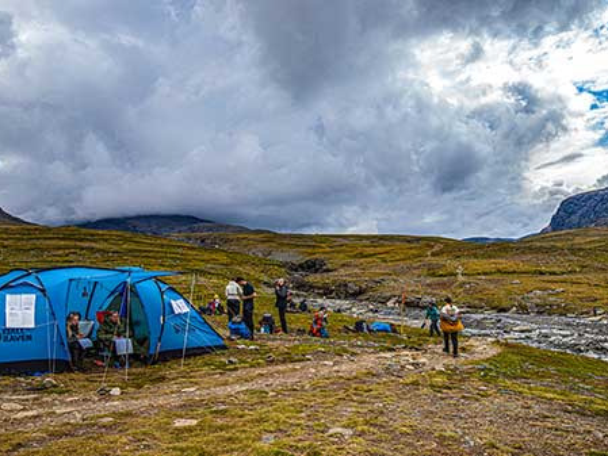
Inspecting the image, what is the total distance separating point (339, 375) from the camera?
16.1 meters

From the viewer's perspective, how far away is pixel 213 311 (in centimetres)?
3486

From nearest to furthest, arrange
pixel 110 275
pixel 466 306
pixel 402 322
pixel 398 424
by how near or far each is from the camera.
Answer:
pixel 398 424 < pixel 110 275 < pixel 402 322 < pixel 466 306

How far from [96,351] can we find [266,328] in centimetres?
1105

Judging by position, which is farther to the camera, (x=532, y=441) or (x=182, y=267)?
(x=182, y=267)

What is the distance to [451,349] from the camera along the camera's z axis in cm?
2433

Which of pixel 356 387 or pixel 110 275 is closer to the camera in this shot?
pixel 356 387

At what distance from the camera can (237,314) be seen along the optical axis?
26057 millimetres

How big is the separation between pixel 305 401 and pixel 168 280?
4964cm

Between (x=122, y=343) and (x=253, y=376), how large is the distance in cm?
559

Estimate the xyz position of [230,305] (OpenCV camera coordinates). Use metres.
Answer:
(-4.22, 4.48, 26.17)

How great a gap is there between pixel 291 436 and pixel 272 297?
43981 mm

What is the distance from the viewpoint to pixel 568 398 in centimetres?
1443

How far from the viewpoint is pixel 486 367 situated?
755 inches

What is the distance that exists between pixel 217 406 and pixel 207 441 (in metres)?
2.86

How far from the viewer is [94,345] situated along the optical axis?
705 inches

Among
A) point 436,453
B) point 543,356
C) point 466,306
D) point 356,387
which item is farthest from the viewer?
point 466,306

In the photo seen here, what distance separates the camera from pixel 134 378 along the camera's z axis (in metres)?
15.8

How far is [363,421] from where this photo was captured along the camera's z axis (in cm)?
1073

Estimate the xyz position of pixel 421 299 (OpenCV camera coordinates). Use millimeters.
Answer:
(14746, 9021, 56508)

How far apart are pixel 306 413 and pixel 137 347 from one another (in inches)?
384

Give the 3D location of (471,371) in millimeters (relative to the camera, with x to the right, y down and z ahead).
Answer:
(6802, 5827, 18273)

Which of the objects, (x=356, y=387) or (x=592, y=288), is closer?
(x=356, y=387)
